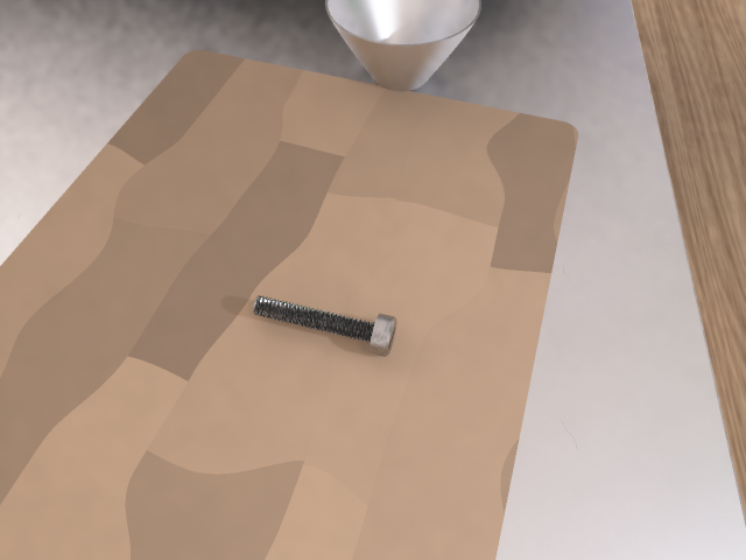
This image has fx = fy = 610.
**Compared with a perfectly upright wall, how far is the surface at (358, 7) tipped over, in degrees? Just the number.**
29

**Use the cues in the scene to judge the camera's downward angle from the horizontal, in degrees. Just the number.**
54

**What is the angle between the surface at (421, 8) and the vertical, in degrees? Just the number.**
29

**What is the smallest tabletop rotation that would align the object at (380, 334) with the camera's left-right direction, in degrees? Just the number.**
16

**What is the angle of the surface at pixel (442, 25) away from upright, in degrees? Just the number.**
30

